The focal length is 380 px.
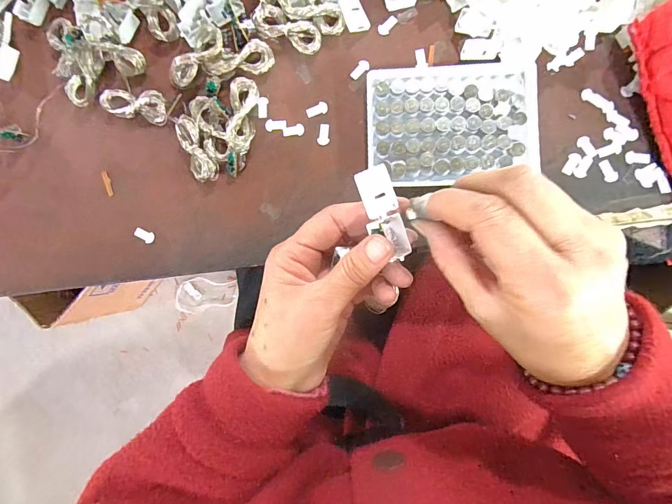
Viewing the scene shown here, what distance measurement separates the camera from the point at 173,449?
0.212m

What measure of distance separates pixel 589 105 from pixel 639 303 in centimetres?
18.4

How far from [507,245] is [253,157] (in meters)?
0.223

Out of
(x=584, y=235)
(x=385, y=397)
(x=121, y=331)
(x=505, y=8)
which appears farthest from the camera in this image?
(x=121, y=331)

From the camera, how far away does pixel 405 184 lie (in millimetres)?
312

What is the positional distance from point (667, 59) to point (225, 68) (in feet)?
1.079

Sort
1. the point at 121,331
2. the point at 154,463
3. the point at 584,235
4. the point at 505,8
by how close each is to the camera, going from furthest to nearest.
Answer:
the point at 121,331, the point at 505,8, the point at 154,463, the point at 584,235

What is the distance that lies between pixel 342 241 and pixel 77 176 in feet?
0.816

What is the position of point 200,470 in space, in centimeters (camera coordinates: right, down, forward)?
(-7.6, 12.2, 21.1)

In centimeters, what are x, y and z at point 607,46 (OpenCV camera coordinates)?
(21.3, -16.1, 30.7)

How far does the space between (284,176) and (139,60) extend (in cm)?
15.8

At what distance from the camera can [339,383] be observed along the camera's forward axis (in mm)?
361

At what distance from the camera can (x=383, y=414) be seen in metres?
0.351

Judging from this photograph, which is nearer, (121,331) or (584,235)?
(584,235)

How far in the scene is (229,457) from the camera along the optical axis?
0.211m

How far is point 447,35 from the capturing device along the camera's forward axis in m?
0.314

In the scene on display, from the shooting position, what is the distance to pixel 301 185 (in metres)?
0.320

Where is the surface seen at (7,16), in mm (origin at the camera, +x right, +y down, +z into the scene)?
(-289, -207, 324)

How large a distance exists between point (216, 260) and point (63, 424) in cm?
116.2

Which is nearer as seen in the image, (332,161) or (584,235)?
(584,235)

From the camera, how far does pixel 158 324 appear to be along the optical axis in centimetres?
106.0

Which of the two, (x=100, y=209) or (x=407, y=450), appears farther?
(x=100, y=209)

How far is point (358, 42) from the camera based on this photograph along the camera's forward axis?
318 millimetres
